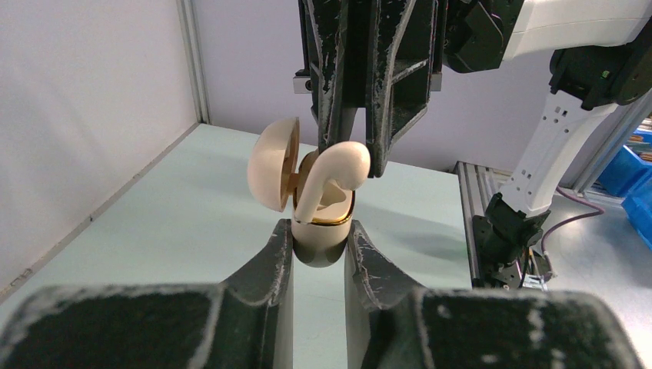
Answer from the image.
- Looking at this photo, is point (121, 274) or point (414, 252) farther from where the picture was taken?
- point (414, 252)
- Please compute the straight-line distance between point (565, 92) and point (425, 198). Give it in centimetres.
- 38.2 cm
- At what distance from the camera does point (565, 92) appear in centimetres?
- 41.7 cm
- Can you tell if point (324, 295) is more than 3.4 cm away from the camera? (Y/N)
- Y
